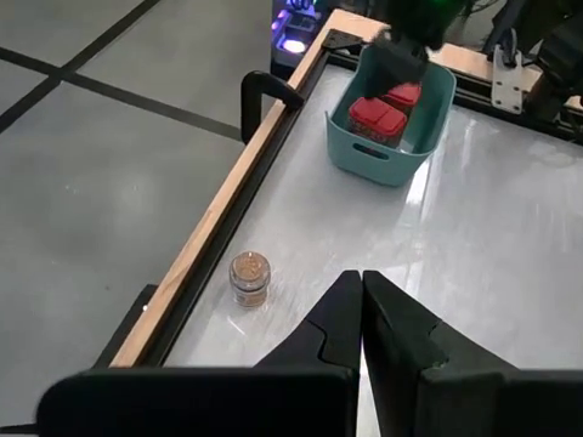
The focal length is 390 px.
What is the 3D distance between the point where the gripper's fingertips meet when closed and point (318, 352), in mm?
49

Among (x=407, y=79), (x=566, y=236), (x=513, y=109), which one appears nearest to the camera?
(x=407, y=79)

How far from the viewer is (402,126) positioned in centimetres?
50.0

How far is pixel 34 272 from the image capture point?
1.345m

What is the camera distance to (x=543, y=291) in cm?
45.1

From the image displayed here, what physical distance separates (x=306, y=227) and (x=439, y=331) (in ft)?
1.368

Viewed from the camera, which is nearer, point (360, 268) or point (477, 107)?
point (360, 268)

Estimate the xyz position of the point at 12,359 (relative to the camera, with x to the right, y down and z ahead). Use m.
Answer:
(-0.796, 0.407, 1.194)

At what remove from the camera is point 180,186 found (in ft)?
5.167

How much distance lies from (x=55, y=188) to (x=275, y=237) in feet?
4.492

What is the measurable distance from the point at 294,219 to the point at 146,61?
184.5 cm

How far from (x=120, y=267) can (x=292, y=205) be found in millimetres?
1053

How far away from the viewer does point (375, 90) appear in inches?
18.41

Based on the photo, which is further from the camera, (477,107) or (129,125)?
(129,125)

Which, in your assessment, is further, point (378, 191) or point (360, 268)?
point (378, 191)

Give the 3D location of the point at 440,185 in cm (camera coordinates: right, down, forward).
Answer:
(20.9, -4.7, 53.7)

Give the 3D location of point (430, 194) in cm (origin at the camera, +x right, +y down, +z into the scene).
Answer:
(19.1, -3.3, 52.5)

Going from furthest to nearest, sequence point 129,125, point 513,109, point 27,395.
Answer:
point 129,125 → point 27,395 → point 513,109

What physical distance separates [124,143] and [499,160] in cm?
151.1

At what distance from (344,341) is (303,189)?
0.454m

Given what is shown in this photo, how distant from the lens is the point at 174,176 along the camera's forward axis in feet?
5.251

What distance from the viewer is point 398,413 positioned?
6.9cm

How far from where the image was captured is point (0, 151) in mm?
1623

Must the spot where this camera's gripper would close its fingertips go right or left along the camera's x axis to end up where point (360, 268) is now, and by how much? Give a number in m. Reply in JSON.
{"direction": "right", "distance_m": 0.060}

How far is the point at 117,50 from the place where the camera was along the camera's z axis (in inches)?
80.25

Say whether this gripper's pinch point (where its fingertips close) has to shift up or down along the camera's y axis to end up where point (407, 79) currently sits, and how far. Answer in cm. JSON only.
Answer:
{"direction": "up", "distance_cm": 15.5}

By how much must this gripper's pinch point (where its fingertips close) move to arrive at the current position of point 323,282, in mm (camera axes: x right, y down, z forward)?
(17, 52, 336)
